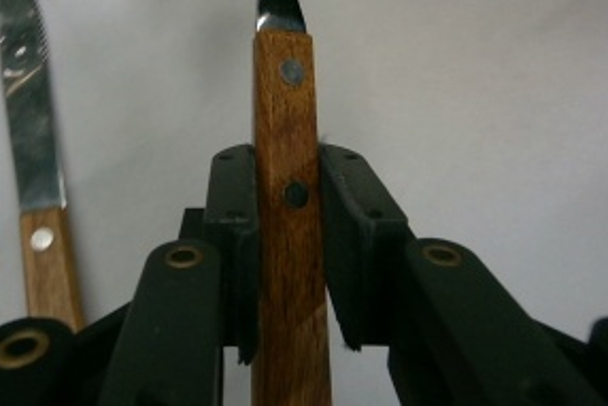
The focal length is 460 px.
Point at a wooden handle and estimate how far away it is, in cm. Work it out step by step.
Position in the image: (49, 273)
Opposite edges: (27, 275), (75, 267)
Size in the image = √((75 - 27)² + (275 - 267)²) = 49 px
Actual size ≈ 1.3 cm
Distance = focal length · actual size / size in the image = 460 · 1.3 / 49 = 12.2 cm
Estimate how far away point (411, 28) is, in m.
0.185
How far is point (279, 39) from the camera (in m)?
0.091
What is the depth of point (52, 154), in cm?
14.6
